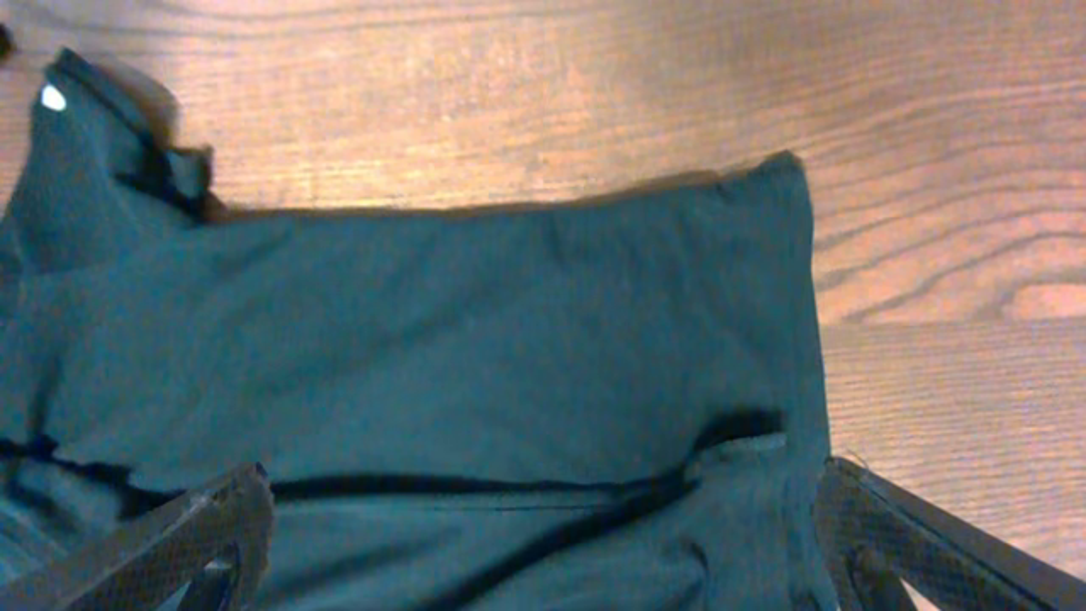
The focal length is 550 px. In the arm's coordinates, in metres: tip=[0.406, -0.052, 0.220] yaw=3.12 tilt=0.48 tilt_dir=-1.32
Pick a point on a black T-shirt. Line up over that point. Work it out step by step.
Black T-shirt: at (511, 382)
Going straight down, the gripper lands at: (593, 375)
Gap right in the image ≈ -0.048 m
Gap up in the image ≈ -0.005 m
Image right, in the arm's axes = (cos(yaw), sin(yaw)) = (cos(3.12), sin(3.12)) = (-1.000, 0.022)
Image up, in the arm's axes = (-sin(yaw), cos(yaw)) = (-0.022, -1.000)
Move = gap right · image right + gap up · image up = -0.048 · (-1.000, 0.022) + (-0.005) · (-0.022, -1.000) = (0.048, 0.004) m
New position = tip + move = (0.406, -0.052) + (0.048, 0.004) = (0.454, -0.048) m
Length of the move = √(0.048² + 0.004²) = 0.048 m
Lined up to begin with (within 0.02 m)? 0.048 ≥ 0.02, so no
